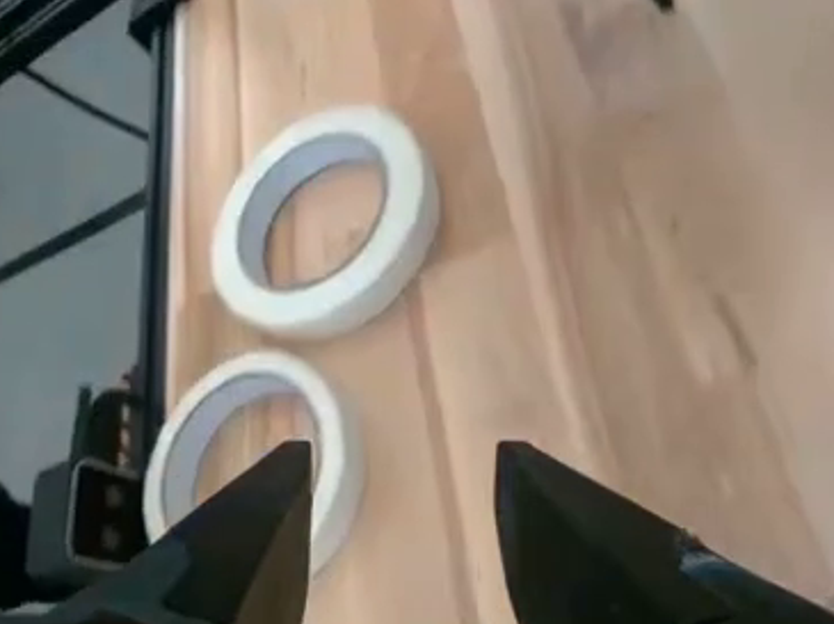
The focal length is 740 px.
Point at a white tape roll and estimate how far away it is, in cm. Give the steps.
Position in the image: (348, 136)
Edges: (237, 315), (415, 137)
Apparent size = √((415 - 237)² + (315 - 137)²) = 252 px
True size ≈ 11.0 cm
Depth = focal length × true size / apparent size = 740 × 11.0 / 252 = 32.3 cm
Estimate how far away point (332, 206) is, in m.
0.358
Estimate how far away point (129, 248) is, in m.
1.960
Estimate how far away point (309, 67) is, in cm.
41.0
